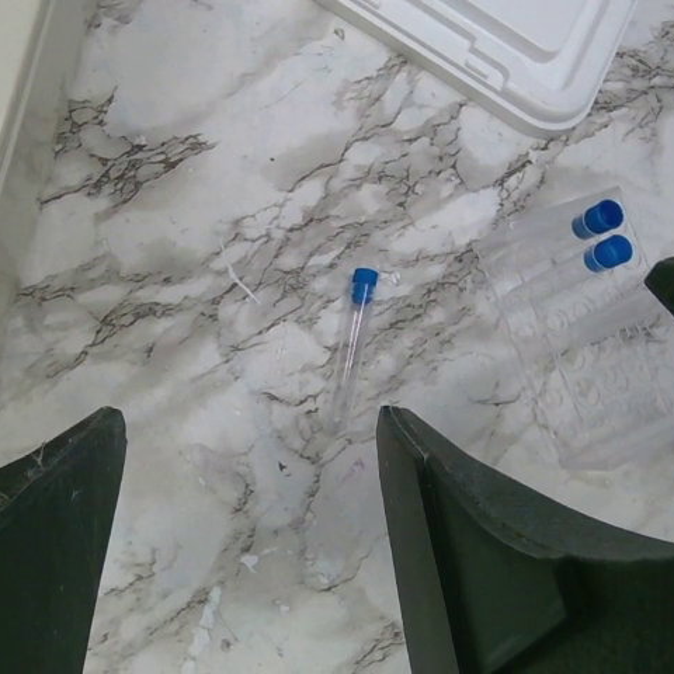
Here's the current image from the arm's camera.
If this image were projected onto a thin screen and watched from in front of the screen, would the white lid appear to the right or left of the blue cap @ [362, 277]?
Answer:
right
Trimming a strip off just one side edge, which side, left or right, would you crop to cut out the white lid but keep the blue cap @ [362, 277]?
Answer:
right
